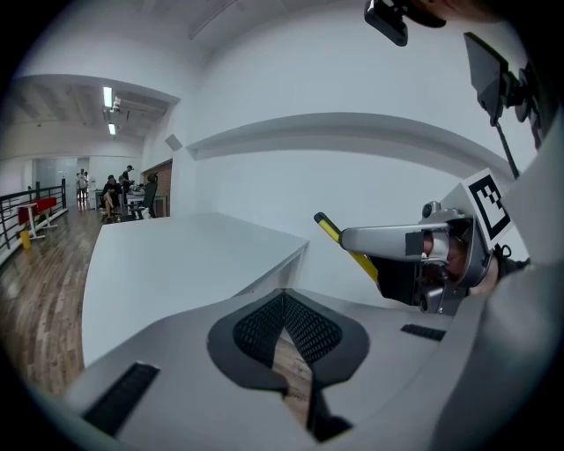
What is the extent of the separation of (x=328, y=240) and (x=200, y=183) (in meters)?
1.515

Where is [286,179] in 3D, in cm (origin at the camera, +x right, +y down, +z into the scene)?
(2.7, -33.1, 88.2)

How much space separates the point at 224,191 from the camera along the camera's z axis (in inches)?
47.52

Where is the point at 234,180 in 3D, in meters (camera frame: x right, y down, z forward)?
(-0.429, -0.425, 1.119)

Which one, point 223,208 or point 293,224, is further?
point 223,208

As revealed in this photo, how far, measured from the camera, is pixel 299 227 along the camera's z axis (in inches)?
35.18

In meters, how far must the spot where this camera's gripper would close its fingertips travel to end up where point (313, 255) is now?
0.801

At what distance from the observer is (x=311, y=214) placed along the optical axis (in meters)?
0.838

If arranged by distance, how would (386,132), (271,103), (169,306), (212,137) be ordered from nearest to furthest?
(169,306) < (386,132) < (271,103) < (212,137)

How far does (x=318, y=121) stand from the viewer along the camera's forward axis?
642 millimetres

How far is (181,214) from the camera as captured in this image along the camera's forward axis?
150.1 centimetres

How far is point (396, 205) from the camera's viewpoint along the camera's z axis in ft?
1.950

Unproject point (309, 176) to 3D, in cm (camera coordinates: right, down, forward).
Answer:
(17.0, -32.3, 80.5)

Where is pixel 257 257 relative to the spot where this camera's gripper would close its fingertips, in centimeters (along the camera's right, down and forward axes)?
(-11.4, 7.4, 43.9)

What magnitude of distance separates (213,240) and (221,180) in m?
0.820

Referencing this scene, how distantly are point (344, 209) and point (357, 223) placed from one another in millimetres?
112

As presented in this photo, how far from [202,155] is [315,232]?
153.5 centimetres

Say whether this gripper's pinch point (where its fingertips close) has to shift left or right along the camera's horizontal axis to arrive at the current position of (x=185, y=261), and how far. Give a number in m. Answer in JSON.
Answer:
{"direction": "left", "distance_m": 0.366}

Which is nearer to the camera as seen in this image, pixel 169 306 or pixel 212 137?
pixel 169 306

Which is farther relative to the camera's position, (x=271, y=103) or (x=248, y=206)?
(x=248, y=206)

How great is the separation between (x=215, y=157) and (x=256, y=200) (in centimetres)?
74.2

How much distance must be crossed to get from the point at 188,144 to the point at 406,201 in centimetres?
206.2

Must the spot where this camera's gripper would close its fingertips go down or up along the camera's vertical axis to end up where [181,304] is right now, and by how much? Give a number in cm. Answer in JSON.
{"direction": "down", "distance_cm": 13.1}

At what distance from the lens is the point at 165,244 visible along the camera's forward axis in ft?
1.624

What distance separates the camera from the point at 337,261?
80.1cm

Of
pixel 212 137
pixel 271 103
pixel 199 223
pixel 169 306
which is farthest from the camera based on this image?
pixel 212 137

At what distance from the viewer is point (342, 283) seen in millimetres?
801
